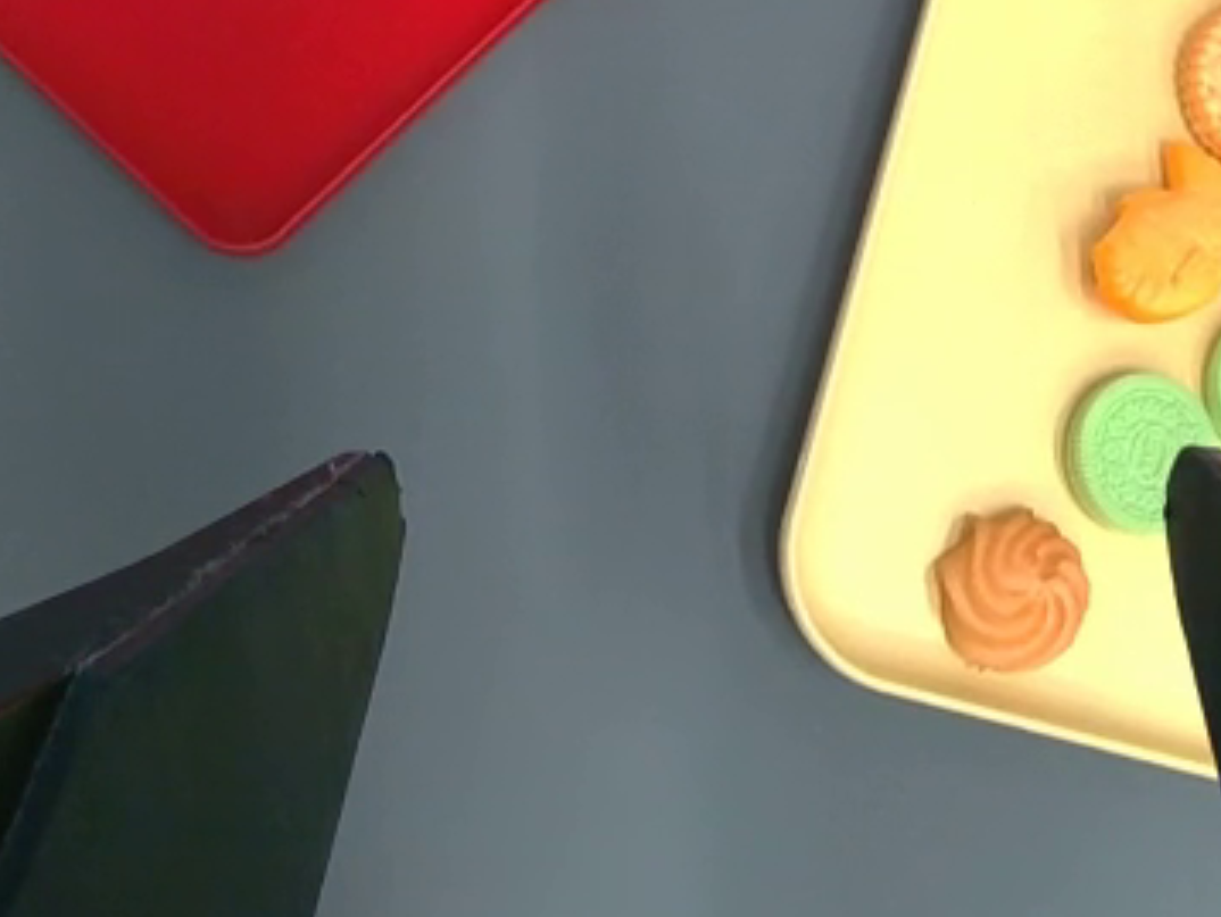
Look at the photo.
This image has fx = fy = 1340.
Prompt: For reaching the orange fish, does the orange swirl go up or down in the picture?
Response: up

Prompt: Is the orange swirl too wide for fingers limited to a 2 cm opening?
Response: yep

